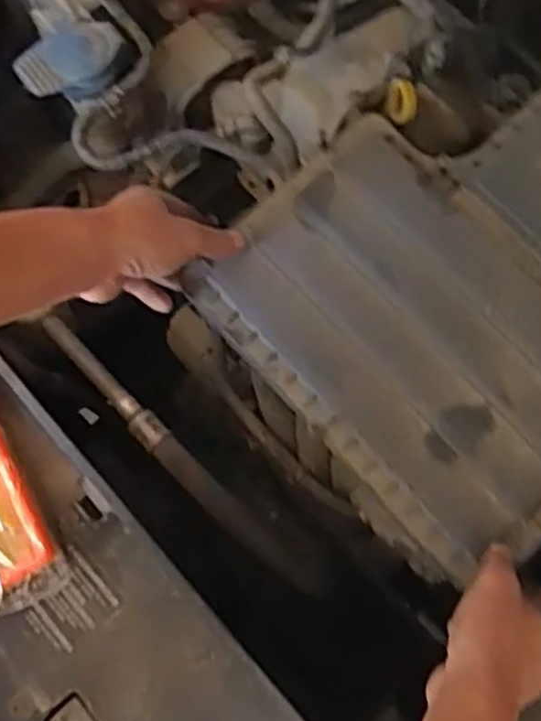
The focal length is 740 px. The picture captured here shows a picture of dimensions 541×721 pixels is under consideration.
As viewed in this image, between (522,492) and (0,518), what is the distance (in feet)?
1.261

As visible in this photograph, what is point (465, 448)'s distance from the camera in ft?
1.734

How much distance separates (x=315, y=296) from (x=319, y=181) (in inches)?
3.85

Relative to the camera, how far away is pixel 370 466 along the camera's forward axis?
0.550m

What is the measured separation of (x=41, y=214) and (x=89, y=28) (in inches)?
12.93

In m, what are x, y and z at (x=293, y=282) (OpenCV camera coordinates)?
(0.019, -0.060, 0.578)

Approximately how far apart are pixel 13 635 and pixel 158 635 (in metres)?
0.115

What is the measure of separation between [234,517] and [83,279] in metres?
0.257

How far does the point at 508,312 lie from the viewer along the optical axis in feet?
1.775

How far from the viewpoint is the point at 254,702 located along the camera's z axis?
1.685 ft

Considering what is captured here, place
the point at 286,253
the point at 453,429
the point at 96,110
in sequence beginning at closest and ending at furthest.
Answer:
the point at 453,429, the point at 286,253, the point at 96,110

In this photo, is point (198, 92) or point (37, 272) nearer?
point (37, 272)

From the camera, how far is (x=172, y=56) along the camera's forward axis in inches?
32.15

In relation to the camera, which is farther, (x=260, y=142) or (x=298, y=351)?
(x=260, y=142)

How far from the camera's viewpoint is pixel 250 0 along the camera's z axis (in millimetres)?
808

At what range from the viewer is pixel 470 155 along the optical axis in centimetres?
60.4

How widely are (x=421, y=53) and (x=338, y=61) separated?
75 mm

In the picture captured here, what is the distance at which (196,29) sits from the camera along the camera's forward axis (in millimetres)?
817

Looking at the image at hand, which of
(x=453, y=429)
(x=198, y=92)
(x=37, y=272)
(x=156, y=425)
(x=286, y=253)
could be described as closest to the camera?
(x=37, y=272)

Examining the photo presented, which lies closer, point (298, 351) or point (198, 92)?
point (298, 351)

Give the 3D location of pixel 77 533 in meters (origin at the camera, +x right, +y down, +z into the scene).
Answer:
(-0.148, 0.135, 0.578)

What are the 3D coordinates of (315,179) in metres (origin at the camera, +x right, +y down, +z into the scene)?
(0.037, -0.144, 0.602)

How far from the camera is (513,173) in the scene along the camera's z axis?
0.579m
